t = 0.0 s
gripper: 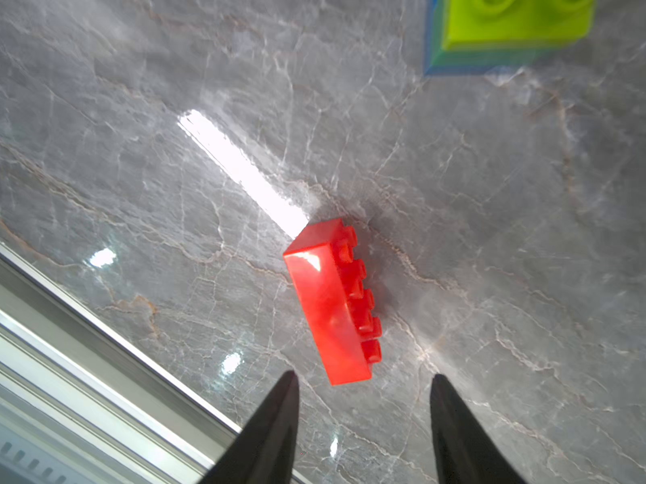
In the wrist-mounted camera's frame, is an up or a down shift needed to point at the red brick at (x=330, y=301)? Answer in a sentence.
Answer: To point right at the red brick at (x=330, y=301), the image-frame shift for the gripper is up.
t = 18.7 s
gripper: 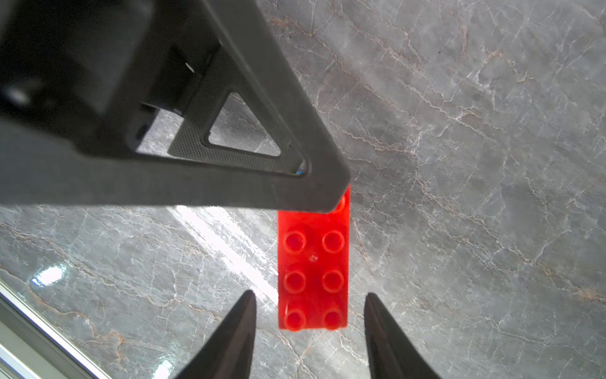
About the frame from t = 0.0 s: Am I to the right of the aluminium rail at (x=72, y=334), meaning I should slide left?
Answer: Yes.
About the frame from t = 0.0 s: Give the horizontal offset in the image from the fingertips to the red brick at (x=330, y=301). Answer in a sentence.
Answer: Seen from the wrist camera, the red brick at (x=330, y=301) is offset from the fingertips by 13mm left.
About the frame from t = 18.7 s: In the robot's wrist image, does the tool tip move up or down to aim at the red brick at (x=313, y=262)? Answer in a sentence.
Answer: For pointing at the red brick at (x=313, y=262), the required shift in the wrist image is up.
